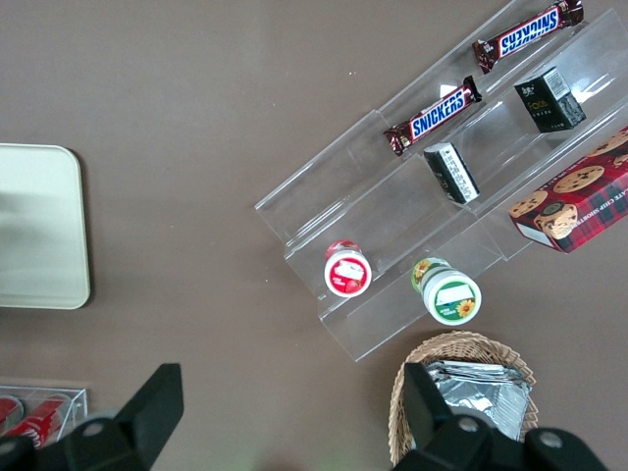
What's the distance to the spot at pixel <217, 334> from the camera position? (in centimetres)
Looks like 63.7cm.
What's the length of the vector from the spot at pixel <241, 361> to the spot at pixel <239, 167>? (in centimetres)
Approximately 31.8cm.
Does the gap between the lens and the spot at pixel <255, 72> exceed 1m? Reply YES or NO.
NO
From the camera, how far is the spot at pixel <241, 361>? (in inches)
25.4in, roughly.
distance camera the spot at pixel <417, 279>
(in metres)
Approximately 0.444m.
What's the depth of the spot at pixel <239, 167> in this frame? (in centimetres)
58.5cm from the camera.
